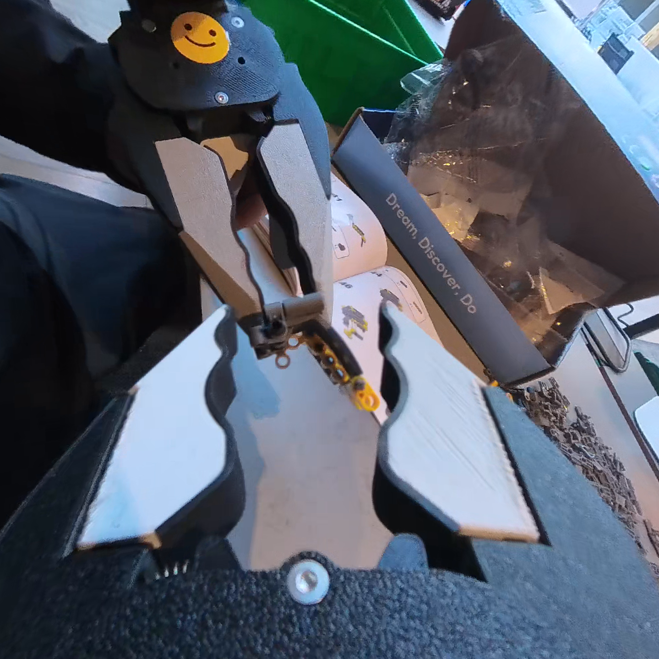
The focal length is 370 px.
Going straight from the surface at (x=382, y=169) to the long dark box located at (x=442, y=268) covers 11.9 centimeters.
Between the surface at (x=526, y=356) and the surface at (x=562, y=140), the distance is 20.9 centimeters.
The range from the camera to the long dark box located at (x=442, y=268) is 38.9 centimeters.
